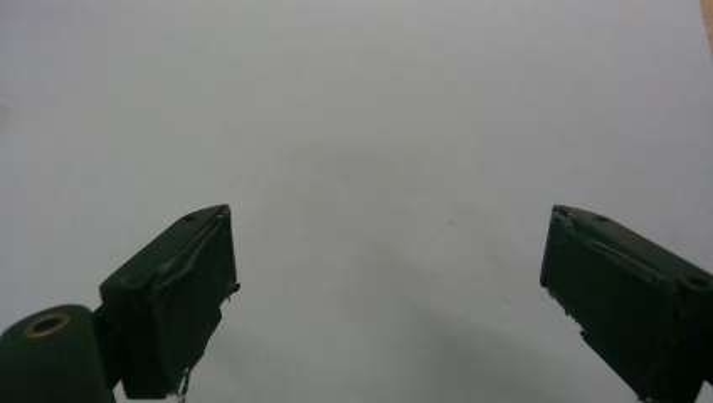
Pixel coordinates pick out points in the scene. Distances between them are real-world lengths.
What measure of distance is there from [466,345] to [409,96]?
0.428 feet

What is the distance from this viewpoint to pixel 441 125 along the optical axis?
0.191 meters

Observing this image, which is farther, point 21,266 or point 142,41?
point 142,41

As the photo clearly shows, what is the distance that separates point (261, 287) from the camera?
0.493 feet

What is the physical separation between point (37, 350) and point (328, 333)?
0.322 feet

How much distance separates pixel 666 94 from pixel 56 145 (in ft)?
1.084

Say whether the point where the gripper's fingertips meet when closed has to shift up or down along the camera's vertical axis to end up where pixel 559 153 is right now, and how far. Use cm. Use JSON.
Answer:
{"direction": "up", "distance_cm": 3.0}

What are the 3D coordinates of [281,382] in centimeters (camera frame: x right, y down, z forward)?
(-2.7, 6.6, 13.2)

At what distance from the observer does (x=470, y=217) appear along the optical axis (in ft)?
0.535

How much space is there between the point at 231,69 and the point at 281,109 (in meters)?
0.050

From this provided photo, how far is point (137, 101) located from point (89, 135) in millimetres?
31

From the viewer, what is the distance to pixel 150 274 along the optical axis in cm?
6.4

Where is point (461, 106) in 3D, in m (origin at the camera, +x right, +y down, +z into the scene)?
(0.057, -0.051, 0.197)

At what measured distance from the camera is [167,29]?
0.250 m

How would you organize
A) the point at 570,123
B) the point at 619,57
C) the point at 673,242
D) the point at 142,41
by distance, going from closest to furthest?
the point at 673,242, the point at 570,123, the point at 619,57, the point at 142,41

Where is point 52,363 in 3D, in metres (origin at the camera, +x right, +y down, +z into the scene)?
(-0.043, 0.023, 0.052)

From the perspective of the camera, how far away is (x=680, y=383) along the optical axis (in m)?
0.062

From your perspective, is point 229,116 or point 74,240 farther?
point 229,116

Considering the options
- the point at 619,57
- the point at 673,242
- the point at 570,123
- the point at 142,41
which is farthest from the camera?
the point at 142,41

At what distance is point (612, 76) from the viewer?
0.204m

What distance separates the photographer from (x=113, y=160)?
18.9 centimetres

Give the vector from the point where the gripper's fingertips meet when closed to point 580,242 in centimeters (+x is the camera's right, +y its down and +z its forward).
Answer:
(4.1, 0.3, -3.2)

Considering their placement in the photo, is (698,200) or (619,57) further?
(619,57)

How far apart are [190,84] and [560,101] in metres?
0.211

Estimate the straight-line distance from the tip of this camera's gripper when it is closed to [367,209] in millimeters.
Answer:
55

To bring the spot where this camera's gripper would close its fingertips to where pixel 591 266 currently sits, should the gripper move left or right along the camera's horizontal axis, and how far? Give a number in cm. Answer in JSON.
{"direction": "right", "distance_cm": 4.1}

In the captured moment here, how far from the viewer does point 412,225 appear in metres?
0.162
